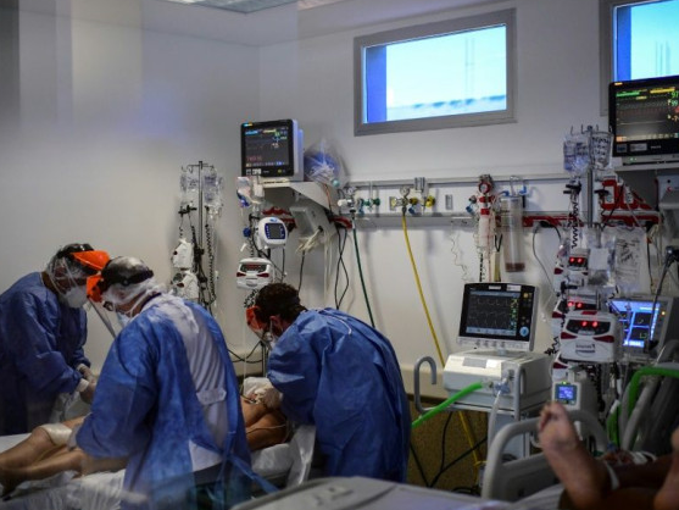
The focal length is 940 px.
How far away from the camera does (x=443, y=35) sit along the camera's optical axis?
4.27 meters

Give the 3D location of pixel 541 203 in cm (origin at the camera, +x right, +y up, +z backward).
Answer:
(85, 22, -394)

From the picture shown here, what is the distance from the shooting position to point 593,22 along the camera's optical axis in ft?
12.4

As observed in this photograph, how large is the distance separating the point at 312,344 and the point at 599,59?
1766 millimetres

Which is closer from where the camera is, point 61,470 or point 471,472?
point 61,470

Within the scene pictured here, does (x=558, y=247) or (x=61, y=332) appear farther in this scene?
(x=558, y=247)

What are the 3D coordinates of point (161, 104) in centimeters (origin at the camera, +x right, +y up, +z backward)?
(-59, 50, -316)

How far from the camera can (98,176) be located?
9.36 ft

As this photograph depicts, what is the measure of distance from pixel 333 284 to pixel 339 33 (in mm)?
1223

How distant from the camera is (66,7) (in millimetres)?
2802

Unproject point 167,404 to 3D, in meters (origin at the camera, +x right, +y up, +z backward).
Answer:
(-0.47, -0.41, -2.61)

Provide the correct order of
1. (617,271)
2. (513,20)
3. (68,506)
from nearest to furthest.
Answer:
1. (68,506)
2. (617,271)
3. (513,20)

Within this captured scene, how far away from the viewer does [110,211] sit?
2.89m

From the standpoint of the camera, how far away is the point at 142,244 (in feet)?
9.72

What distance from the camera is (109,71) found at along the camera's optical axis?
292cm

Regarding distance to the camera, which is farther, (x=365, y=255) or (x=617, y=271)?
(x=365, y=255)

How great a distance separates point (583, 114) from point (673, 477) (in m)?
2.47

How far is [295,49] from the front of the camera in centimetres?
408

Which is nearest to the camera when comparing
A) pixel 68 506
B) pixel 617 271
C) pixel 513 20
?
pixel 68 506

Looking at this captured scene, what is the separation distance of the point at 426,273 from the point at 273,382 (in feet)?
5.06

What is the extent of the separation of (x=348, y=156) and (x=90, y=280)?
2058mm

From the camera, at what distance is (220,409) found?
8.89 feet

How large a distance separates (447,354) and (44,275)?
206 centimetres
